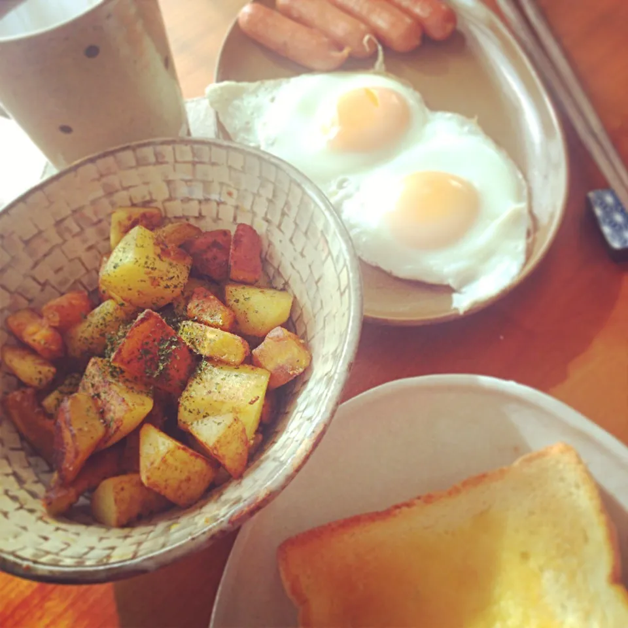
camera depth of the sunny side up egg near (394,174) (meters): 0.37
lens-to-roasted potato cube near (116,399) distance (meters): 0.24
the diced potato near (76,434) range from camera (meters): 0.23
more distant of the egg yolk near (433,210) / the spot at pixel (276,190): egg yolk near (433,210)
